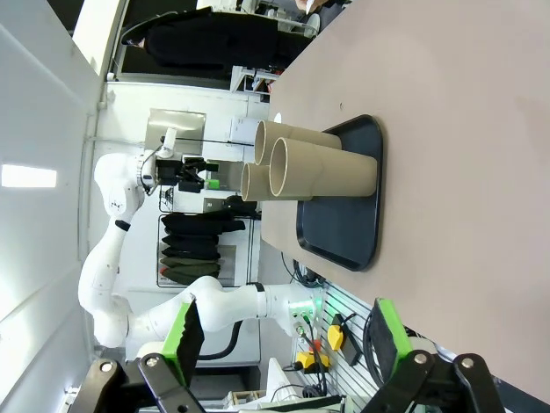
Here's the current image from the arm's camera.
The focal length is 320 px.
Operator: Depth estimate for the point at (499,131), please. In mm, please.
Robot: Close to 264 mm.
Operator: Depth estimate for the point at (126,17), please. In mm, please.
Robot: Close to 3997 mm.
Operator: Depth estimate for the point at (531,253), please. In mm, please.
Robot: Close to 223 mm.
Operator: Depth estimate for the point at (319,220), please. In mm, please.
Robot: Close to 693 mm.
